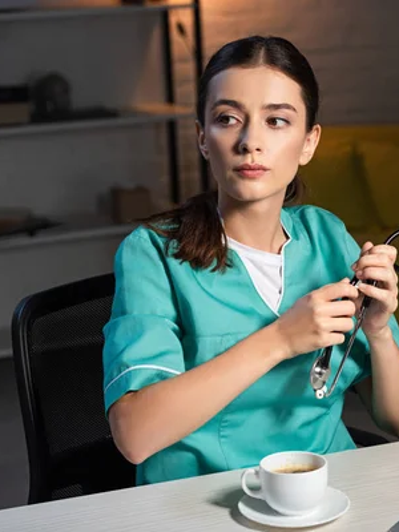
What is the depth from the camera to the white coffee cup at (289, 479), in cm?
137.8
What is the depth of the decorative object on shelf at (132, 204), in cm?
466.0
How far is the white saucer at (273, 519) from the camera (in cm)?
139.6
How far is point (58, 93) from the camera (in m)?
4.516
